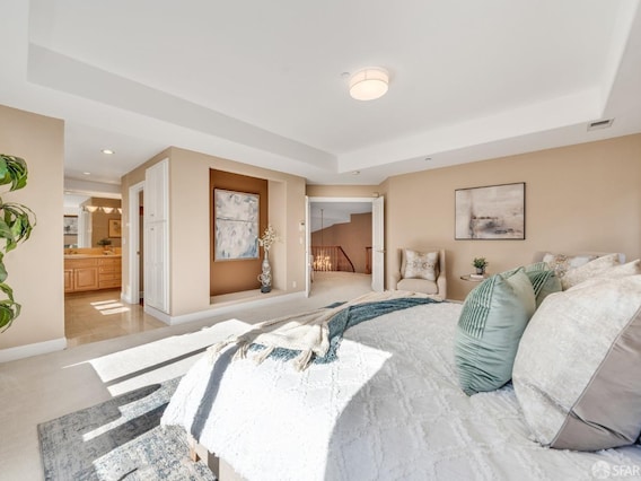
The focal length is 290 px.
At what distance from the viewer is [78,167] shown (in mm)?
5023

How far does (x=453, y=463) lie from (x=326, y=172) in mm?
4980

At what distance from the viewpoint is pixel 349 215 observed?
446 inches

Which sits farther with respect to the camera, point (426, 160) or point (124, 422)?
point (426, 160)

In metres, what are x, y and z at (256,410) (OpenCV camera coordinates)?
(-0.25, 0.65, 1.10)

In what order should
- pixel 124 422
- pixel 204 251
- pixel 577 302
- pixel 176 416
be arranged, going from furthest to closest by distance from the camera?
pixel 204 251 > pixel 124 422 > pixel 176 416 > pixel 577 302

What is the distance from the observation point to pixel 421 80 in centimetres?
293

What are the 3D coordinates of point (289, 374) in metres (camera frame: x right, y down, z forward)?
(-0.13, 0.55, 1.20)

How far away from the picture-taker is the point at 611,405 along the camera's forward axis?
0.78 m

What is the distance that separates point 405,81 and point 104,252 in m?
7.46

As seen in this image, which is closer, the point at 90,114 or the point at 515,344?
the point at 515,344

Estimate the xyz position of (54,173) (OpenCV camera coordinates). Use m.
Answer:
(-2.80, -0.70, 2.94)

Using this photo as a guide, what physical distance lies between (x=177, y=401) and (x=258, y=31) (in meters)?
2.50

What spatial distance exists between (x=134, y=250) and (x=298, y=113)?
3.97 metres

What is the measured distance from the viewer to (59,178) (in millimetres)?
2983

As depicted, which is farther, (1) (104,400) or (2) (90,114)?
(2) (90,114)

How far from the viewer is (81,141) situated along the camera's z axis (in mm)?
3818

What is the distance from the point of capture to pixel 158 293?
4302 millimetres

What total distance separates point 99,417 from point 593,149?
601 centimetres

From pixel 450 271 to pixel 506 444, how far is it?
15.4ft

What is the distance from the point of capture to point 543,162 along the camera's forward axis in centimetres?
438

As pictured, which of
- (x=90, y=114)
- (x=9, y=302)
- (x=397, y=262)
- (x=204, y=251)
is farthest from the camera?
(x=397, y=262)

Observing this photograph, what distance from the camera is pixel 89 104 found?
104 inches
